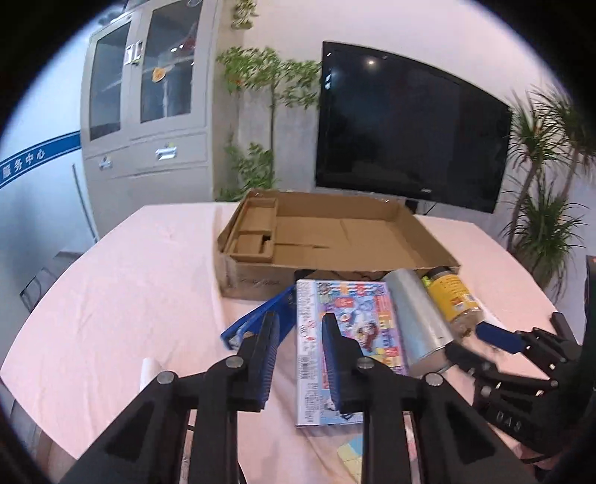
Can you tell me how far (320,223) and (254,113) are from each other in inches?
31.69

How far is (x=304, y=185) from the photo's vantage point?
121.8 centimetres

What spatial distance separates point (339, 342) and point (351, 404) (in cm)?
3.2

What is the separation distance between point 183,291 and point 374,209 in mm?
529

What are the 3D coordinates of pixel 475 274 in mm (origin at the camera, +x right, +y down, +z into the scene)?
(482, 56, 484)

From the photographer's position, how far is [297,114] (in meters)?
1.00

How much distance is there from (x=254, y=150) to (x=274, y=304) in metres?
1.02

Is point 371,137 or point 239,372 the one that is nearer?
point 239,372

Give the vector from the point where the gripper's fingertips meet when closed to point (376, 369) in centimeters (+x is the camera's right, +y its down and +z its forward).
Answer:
(2.9, 0.7, -5.8)

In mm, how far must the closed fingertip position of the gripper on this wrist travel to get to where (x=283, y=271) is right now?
225

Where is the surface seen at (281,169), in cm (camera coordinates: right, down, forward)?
(-8.8, -45.0, 117.2)

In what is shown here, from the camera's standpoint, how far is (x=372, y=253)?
1.721 feet

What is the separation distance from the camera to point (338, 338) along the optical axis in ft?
0.32

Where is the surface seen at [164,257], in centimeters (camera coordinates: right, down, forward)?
(-32.3, 0.9, 49.0)

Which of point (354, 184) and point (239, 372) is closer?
point (239, 372)

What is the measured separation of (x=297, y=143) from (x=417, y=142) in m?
0.60

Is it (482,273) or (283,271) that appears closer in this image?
(283,271)

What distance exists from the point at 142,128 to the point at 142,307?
86.4 cm

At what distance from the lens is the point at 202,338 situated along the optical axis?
12.62 inches

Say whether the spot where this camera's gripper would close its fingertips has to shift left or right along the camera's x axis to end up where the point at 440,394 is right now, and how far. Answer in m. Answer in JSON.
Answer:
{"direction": "right", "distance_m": 0.047}

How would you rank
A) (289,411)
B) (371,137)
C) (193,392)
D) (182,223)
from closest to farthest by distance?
(193,392) → (289,411) → (182,223) → (371,137)

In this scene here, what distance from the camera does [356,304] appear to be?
0.30 metres

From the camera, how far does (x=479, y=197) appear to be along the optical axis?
90.6 centimetres

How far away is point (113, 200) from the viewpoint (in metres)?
0.90

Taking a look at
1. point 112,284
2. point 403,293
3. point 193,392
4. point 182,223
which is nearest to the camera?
point 193,392

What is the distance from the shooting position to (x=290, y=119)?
101.9 cm

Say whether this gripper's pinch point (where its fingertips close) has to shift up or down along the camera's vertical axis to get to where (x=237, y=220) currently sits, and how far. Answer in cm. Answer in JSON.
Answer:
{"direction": "up", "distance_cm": 11.1}
